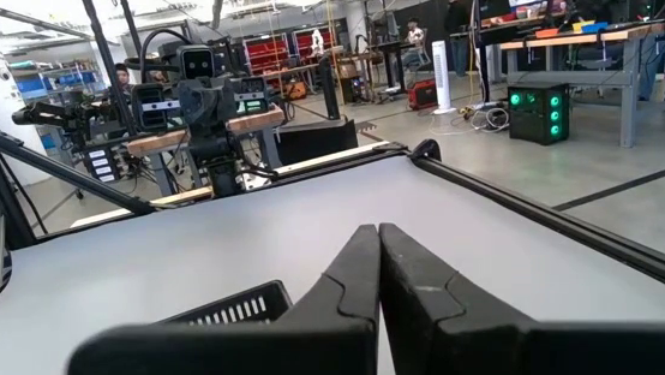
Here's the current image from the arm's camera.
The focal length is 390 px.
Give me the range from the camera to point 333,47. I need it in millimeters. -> It's about 4716 mm away.
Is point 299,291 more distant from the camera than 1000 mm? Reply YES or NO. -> NO
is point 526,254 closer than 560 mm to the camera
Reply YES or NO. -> YES
